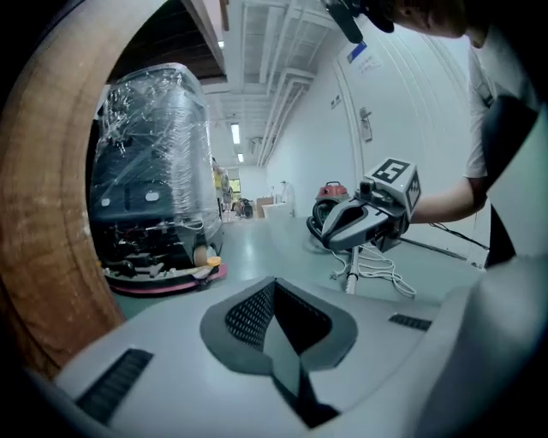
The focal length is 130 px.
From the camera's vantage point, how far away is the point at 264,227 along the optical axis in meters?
1.661

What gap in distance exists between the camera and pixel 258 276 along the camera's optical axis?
56.9cm

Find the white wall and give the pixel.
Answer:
(411, 112)

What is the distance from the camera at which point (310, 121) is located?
1887 mm

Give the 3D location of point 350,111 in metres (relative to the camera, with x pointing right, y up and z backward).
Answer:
(0.804, 1.102, -1.017)

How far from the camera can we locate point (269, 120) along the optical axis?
9.141ft

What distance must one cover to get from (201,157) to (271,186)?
4535 mm

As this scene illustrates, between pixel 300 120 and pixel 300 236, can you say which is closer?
pixel 300 236

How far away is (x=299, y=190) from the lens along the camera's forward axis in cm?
284.8

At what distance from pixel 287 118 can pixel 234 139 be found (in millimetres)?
1741

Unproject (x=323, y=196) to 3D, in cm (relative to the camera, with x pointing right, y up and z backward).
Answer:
(42.7, 17.2, -107.6)

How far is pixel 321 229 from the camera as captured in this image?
78.4 cm

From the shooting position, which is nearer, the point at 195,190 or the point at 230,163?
the point at 195,190

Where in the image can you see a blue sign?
(357,52)

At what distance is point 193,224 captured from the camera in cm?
50.4

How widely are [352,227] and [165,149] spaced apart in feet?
2.111

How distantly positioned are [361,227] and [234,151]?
18.780 feet

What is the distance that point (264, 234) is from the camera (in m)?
1.308

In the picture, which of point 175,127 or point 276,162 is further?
point 276,162
